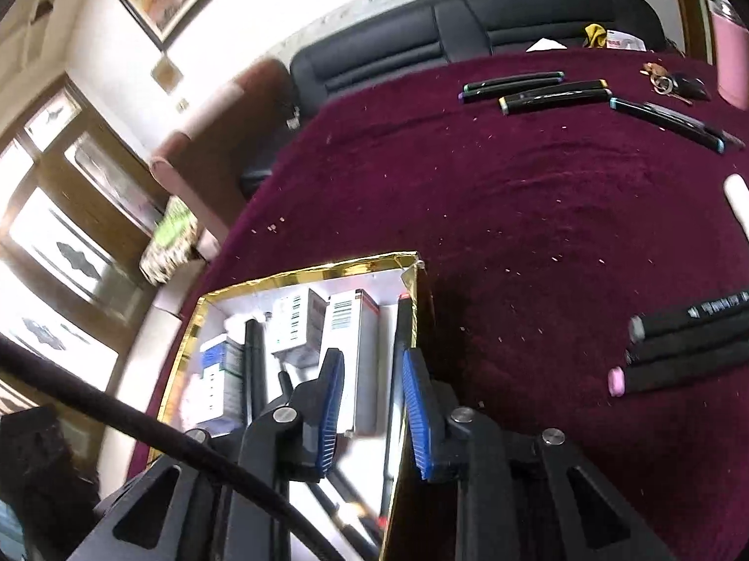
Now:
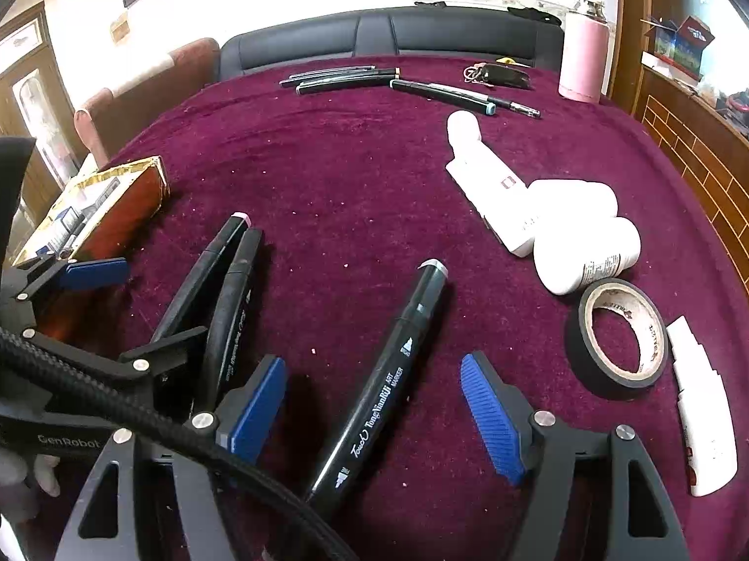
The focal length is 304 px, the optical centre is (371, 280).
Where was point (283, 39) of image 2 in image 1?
[357, 42]
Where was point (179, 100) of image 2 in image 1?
[263, 127]
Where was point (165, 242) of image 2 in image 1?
[529, 392]
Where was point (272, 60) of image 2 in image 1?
[350, 66]
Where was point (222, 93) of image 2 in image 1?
[366, 113]
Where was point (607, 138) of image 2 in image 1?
out of view
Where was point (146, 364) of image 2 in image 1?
moved
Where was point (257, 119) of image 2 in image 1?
[489, 155]
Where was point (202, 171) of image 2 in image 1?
[488, 253]
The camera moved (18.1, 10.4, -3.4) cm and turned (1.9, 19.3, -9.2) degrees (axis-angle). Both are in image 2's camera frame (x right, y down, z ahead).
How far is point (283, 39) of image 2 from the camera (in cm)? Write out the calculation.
Match in image 1: (357, 42)
Lens distortion: too large to triangulate
Depth ≈ 106.5 cm
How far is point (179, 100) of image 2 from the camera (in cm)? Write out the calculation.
Match in image 1: (263, 127)
Lens distortion: too large to triangulate
Depth ≈ 113.5 cm
